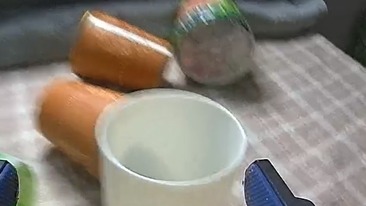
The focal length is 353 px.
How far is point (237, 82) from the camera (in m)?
0.383
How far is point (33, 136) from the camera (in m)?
0.291
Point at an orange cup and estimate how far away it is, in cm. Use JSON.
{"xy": [72, 124], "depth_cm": 24.2}
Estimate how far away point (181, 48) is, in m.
0.348
